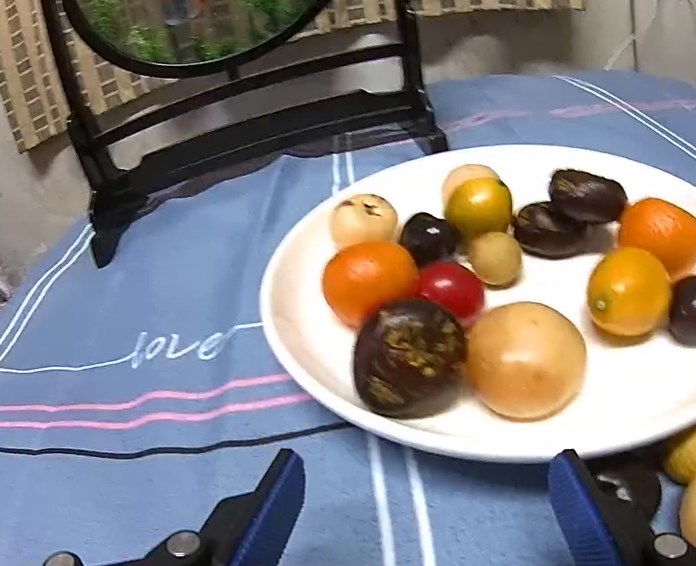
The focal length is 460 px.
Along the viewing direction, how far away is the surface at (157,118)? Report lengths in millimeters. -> 413
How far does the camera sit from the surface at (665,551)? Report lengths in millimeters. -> 57
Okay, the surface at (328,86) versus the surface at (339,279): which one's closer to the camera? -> surface at (339,279)
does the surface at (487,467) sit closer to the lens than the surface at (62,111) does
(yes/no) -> yes
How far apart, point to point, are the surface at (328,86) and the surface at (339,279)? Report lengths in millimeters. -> 949
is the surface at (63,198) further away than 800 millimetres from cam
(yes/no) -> yes
